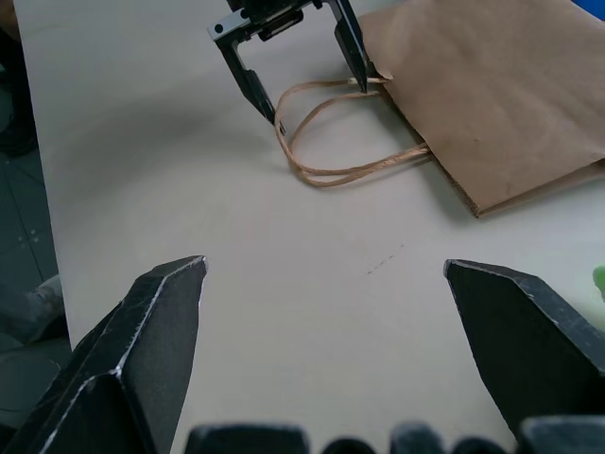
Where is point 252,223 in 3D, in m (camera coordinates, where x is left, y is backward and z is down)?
(0.028, -0.237, -0.002)

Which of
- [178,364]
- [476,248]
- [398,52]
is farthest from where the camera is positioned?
[398,52]

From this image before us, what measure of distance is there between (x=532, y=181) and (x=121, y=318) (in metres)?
0.24

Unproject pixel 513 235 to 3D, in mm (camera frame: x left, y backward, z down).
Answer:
(-123, -211, 5)

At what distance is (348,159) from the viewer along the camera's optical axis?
0.858 feet

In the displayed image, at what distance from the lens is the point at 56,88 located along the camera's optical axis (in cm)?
35.2

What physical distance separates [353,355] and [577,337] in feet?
0.43

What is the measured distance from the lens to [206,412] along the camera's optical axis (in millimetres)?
173

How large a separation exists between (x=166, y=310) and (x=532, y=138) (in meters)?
0.25

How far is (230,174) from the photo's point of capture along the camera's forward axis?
0.26 m

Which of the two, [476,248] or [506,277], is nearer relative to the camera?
[506,277]

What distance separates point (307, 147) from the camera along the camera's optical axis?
0.888ft

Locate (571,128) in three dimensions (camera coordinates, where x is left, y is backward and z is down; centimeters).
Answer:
(-17.6, -23.8, -6.3)

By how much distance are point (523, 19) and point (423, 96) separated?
105mm

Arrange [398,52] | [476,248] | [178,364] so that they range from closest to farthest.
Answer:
[178,364]
[476,248]
[398,52]

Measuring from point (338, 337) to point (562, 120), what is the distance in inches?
8.04

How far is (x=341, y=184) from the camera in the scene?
0.812 ft

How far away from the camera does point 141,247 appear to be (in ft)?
0.78

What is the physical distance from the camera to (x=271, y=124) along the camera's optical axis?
286mm

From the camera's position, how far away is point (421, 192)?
9.32 inches

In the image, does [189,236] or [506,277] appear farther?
[189,236]

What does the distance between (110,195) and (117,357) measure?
0.778ft

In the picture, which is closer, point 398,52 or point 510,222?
point 510,222
